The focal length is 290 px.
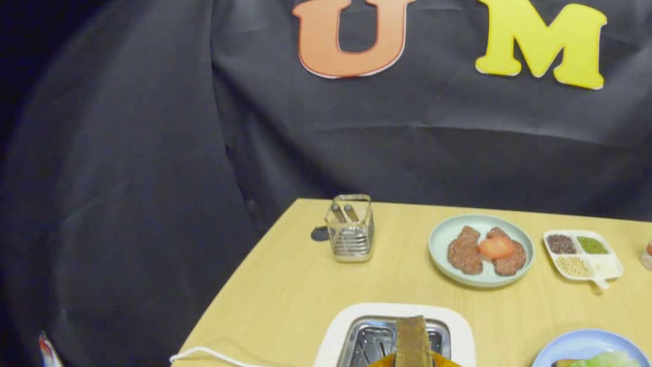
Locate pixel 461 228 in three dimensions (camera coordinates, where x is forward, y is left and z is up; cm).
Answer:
(53.0, -27.7, -10.2)

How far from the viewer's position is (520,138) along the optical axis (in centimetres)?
60.7

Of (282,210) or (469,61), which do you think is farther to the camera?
(282,210)

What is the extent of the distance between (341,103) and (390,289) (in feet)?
1.765

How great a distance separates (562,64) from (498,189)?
1.500 ft

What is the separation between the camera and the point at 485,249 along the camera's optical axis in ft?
1.457

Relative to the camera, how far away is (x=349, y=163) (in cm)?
78.3

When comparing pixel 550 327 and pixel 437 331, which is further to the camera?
pixel 550 327

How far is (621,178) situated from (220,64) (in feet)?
4.122

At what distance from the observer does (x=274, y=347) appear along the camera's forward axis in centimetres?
34.8

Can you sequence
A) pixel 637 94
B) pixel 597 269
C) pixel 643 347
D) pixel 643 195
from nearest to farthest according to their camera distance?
pixel 643 347 < pixel 597 269 < pixel 637 94 < pixel 643 195

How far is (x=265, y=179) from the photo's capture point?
34.62 inches

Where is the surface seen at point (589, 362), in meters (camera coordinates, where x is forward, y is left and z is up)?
(0.166, -0.309, -0.253)

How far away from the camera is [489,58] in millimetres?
569

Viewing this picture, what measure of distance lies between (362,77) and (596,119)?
644mm

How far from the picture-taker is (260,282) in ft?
1.642

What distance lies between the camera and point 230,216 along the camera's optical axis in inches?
33.99
